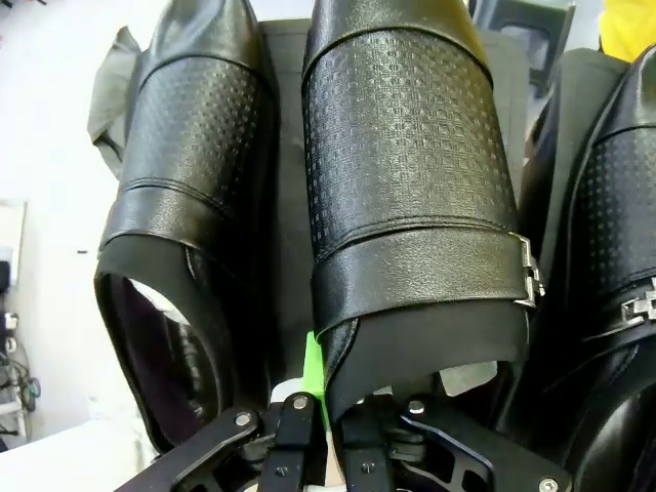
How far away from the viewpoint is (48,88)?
188.0 cm

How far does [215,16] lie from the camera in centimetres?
16.1

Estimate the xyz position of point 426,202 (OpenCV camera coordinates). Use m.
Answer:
(0.028, -0.014, 0.105)

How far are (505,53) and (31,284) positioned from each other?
2512 mm

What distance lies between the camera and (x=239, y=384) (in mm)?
157

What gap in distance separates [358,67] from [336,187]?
44mm

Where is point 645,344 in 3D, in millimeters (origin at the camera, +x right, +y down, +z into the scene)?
(116, 34, 99)

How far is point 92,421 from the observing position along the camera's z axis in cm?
140.2

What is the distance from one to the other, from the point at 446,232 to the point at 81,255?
6.642 feet

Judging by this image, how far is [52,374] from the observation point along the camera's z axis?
1.658 m

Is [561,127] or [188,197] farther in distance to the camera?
[561,127]

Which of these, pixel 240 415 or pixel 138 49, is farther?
pixel 138 49

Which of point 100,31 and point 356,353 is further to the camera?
point 100,31

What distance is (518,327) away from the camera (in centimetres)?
10.1

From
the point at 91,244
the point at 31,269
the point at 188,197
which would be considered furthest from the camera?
the point at 31,269

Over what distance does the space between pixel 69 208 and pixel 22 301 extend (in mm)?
765

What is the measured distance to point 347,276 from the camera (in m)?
0.108

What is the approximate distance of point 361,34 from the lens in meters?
0.119

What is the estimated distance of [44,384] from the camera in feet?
5.500

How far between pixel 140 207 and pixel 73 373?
6.850 feet

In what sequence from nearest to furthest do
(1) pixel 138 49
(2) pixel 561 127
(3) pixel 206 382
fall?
(2) pixel 561 127, (3) pixel 206 382, (1) pixel 138 49

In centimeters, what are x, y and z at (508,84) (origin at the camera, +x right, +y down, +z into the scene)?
(9.4, -8.8, 16.7)

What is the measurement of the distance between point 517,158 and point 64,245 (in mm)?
2168
